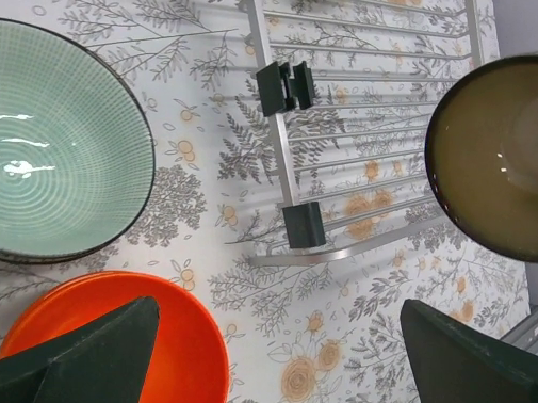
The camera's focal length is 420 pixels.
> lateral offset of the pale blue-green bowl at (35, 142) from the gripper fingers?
13.5 cm left
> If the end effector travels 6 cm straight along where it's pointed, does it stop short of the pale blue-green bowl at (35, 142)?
Yes
